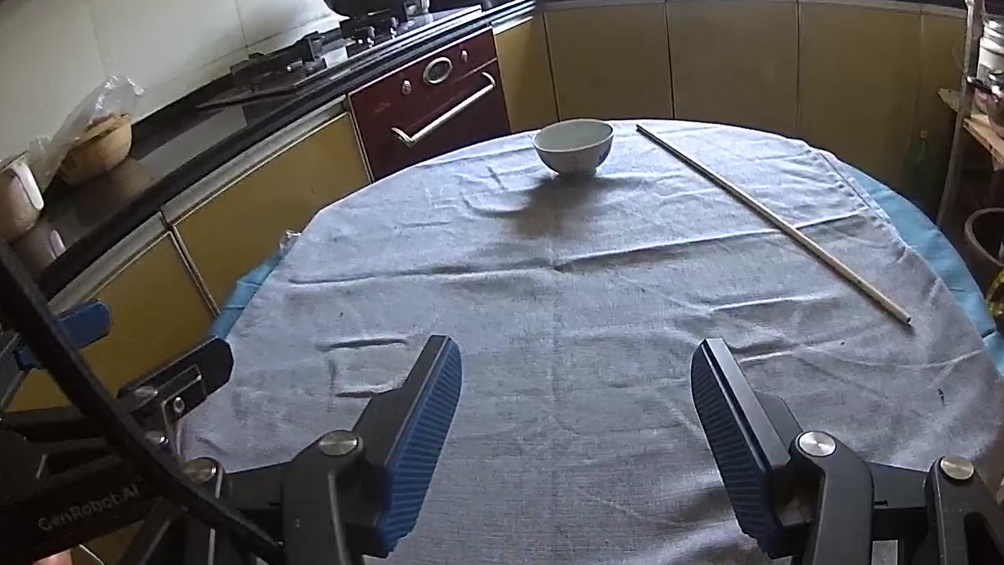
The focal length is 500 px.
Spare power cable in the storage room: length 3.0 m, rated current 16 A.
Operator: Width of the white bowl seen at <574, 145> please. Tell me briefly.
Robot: I'd estimate 11.2 centimetres.
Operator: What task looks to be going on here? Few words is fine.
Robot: Possibly tabletop pick-and-place; nothing is gripped yet
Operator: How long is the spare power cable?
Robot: The spare power cable is 3.0 m long.
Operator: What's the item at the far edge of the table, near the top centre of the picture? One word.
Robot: Bowl
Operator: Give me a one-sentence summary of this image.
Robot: A robot gripper with two open jaws faces a cloth-covered table holding a few items in a kitchen.
